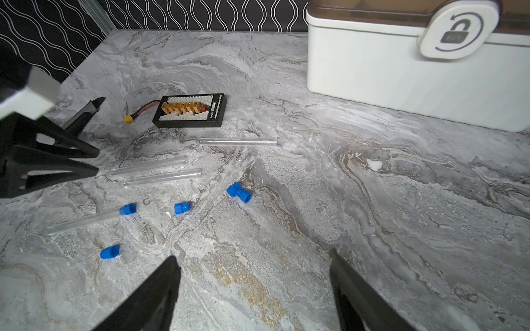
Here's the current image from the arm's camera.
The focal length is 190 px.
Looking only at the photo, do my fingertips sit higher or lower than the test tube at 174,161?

lower

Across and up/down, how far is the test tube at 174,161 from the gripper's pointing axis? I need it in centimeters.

left 15.7 cm / down 6.5 cm

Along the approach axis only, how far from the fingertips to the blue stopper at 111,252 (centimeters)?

12.7 cm

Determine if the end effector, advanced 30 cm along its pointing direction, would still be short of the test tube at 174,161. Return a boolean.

false

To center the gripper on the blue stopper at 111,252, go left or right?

left

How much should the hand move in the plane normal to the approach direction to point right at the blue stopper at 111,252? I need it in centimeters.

left 21.8 cm / down 14.7 cm

